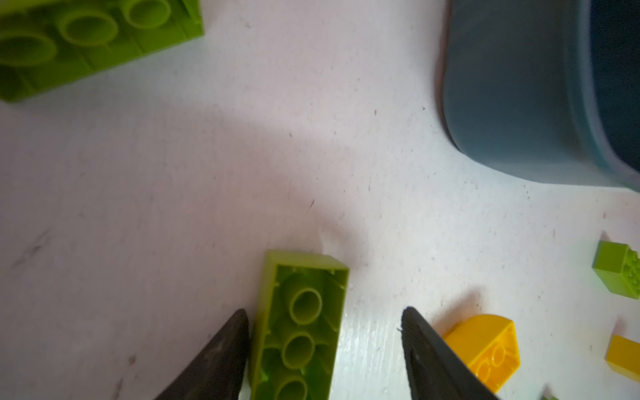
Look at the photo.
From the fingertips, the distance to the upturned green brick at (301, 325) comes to 0.8 centimetres.
